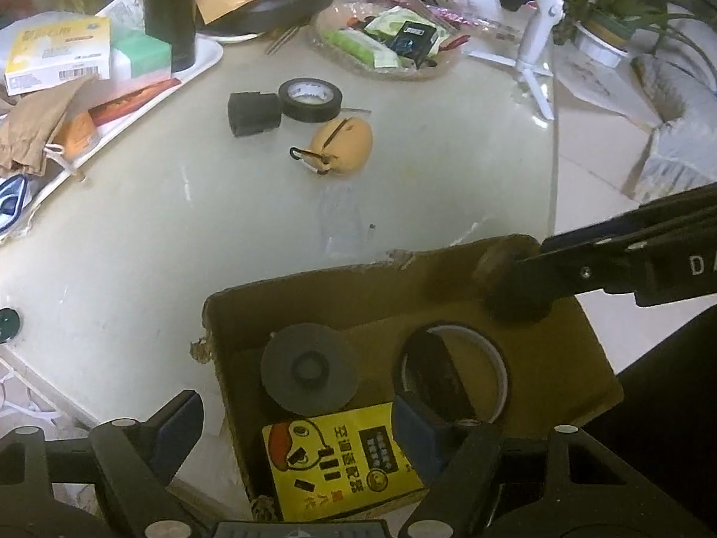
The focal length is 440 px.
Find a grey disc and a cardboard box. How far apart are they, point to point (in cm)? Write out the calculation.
Grey disc: pixel (309, 368), depth ≈ 25.0 cm
Cardboard box: pixel (561, 373), depth ≈ 26.3 cm
Offset across the image ≈ 17.5 cm
Depth offset = 26.3 - 25.0 = 1.3 cm
Distance = √(offset across the image² + depth offset²) = √(17.5² + 1.3²) = 17.5 cm
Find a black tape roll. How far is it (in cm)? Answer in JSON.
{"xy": [313, 101], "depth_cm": 47.4}
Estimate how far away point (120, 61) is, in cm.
40.0
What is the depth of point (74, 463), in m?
0.08
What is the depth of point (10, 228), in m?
0.32
